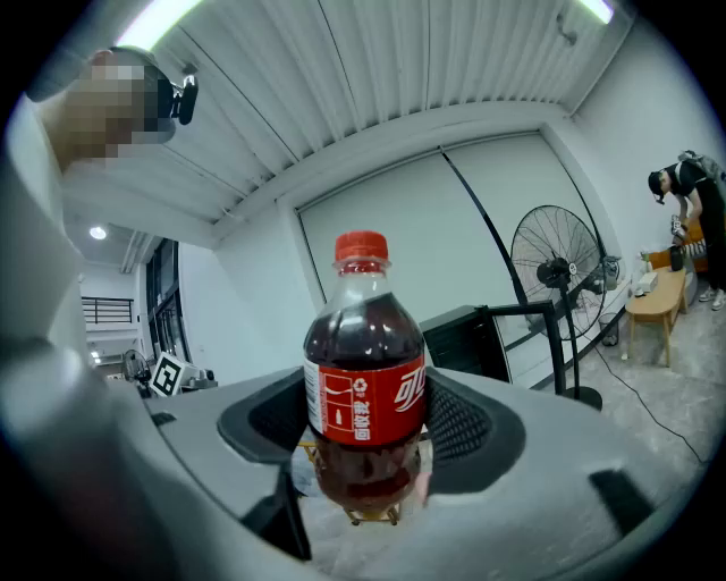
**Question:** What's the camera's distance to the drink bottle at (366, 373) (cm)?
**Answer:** 6.8

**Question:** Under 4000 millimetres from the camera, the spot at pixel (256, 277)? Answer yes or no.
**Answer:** Yes.

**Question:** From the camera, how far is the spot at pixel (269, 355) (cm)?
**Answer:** 154.0

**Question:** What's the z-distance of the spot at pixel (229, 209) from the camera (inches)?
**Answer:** 66.9

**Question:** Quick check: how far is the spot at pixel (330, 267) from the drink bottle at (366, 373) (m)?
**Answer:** 1.687

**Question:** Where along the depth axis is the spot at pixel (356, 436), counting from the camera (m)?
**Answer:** 0.063

